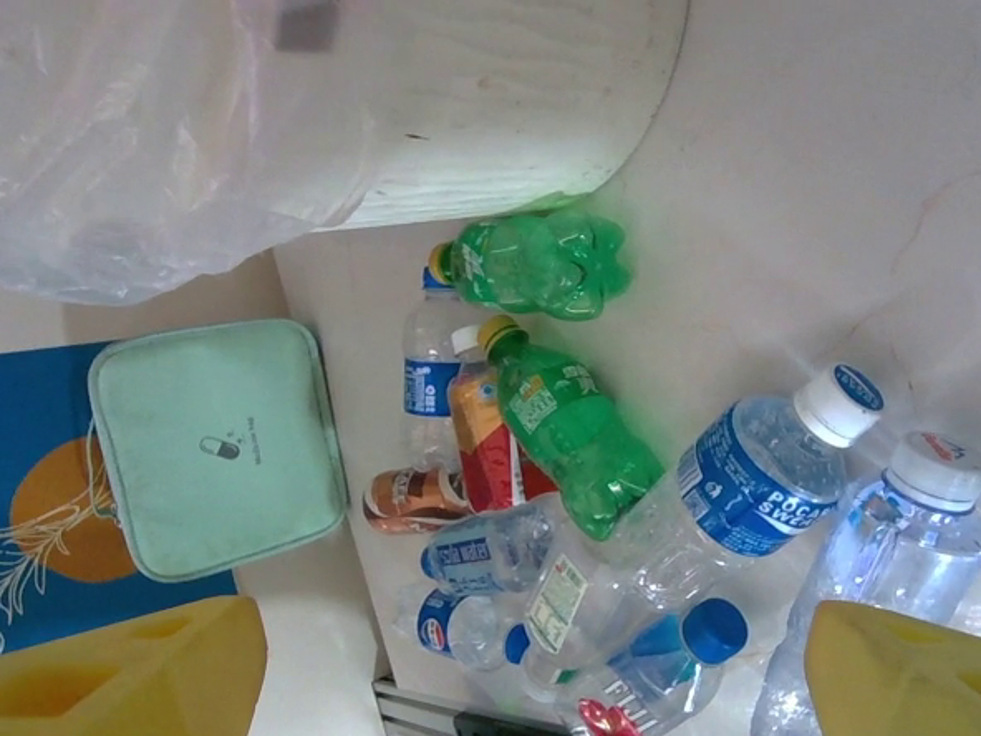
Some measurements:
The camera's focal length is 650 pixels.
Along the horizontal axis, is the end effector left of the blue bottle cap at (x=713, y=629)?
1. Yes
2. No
1
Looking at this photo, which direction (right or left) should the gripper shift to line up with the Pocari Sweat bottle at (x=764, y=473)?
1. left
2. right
2
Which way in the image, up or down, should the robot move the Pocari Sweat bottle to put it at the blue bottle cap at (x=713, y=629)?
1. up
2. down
2
